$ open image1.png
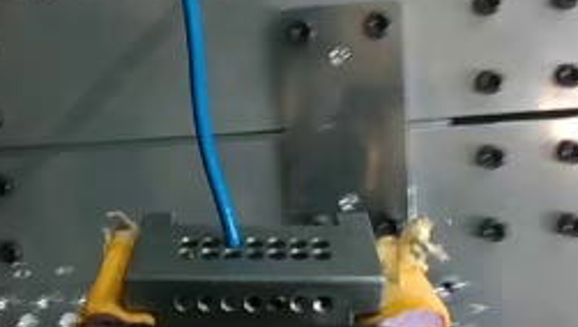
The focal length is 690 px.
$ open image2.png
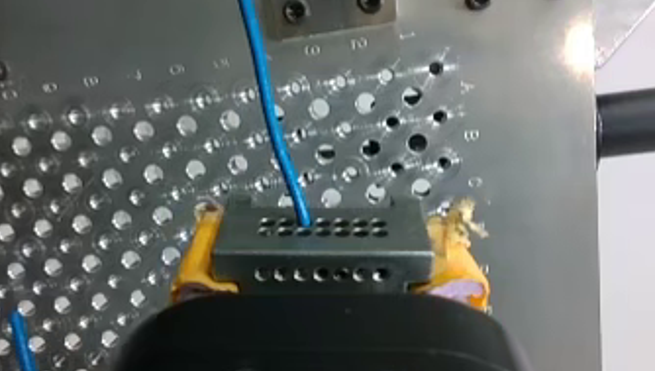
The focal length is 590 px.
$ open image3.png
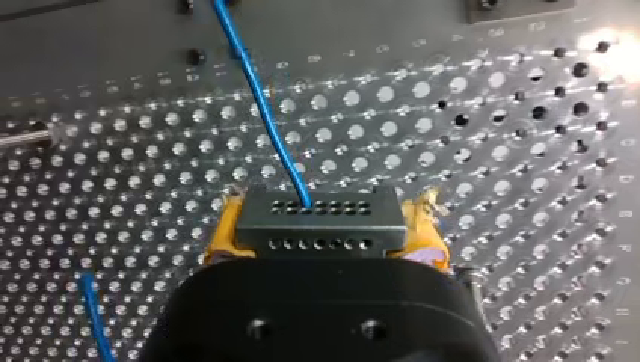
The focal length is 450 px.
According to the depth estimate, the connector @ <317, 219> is 117 mm from the camera.
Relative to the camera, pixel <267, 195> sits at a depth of 129 mm.
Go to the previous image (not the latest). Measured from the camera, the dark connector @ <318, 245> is 116 mm away.
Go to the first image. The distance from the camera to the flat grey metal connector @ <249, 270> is 114 mm.
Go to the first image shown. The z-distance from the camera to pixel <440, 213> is 292 mm.
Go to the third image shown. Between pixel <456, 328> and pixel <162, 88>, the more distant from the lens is pixel <162, 88>.
